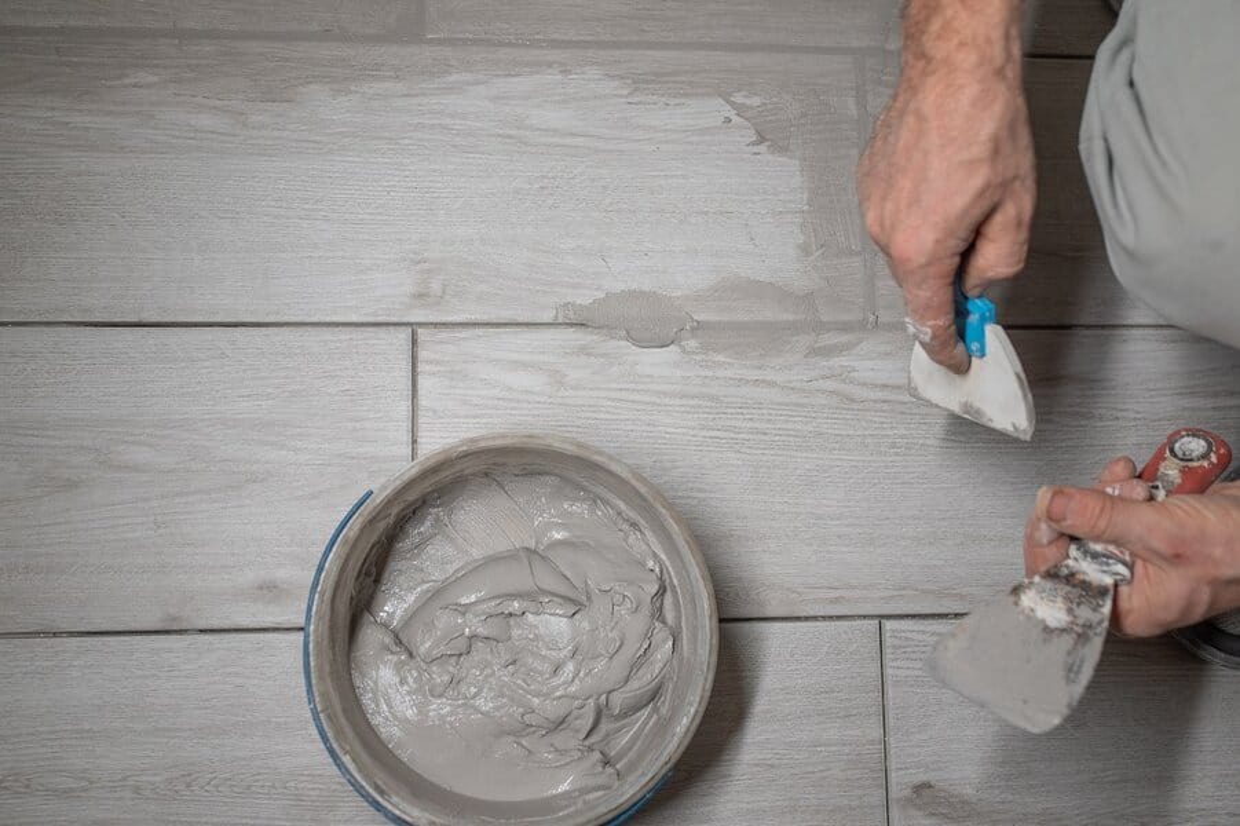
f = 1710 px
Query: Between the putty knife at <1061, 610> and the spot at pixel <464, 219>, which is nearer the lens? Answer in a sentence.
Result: That's the putty knife at <1061, 610>.
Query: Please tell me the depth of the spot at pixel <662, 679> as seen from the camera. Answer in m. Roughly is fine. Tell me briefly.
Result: 1.1 m.
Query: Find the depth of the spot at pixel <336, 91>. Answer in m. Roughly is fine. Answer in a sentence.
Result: Its depth is about 1.2 m.
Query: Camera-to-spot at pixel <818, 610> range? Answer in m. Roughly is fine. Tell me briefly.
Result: Maybe 1.2 m.
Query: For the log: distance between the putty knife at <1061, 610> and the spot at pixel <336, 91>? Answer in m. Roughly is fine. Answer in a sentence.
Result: That's roughly 0.6 m.
